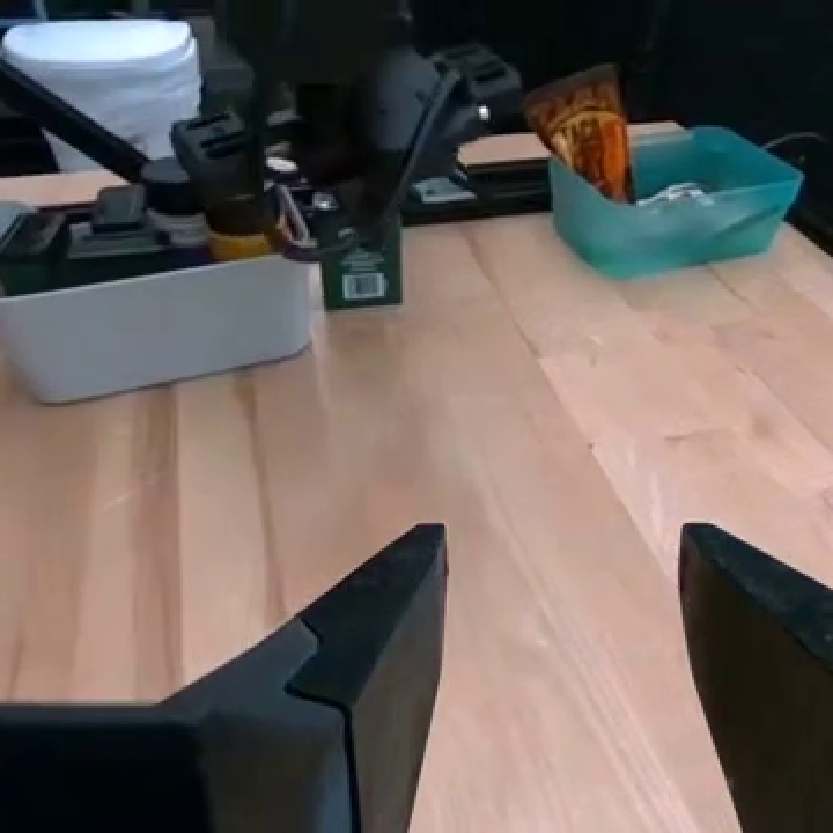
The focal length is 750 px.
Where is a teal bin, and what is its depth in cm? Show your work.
Position in the image: (637, 241)
Edge pixels: (554, 223), (801, 174)
Size in the image = sqrt((801 - 554)^2 + (223 - 174)^2) = 252 px
Physical size ≈ 20.6 cm
Depth = focal length * physical size / size in the image = 750 * 20.6 / 252 = 61.3 cm
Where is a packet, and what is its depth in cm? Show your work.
Position in the image: (575, 107)
Edge pixels: (551, 147), (628, 131)
Size in the image = sqrt((628 - 551)^2 + (147 - 131)^2) = 79 px
Physical size ≈ 6.3 cm
Depth = focal length * physical size / size in the image = 750 * 6.3 / 79 = 59.8 cm
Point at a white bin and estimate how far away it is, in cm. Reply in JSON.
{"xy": [119, 65], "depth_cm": 173.7}
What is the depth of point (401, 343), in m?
0.52
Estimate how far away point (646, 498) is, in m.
0.42
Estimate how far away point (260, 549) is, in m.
0.38
